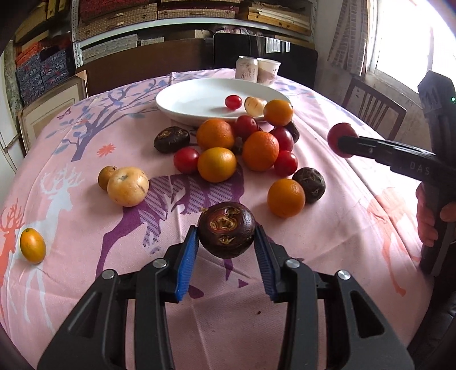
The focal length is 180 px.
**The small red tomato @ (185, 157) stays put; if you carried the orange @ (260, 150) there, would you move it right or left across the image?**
left

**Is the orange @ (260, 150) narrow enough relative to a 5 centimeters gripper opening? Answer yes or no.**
yes

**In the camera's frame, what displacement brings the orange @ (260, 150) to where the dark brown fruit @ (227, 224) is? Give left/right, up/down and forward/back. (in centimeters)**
3.5 centimeters left, 6.1 centimeters down and 6.7 centimeters back

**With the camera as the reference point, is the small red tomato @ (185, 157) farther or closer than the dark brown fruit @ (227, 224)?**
farther

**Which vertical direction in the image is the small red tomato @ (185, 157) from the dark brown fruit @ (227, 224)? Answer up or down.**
up

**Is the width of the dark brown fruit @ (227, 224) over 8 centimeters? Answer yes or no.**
no

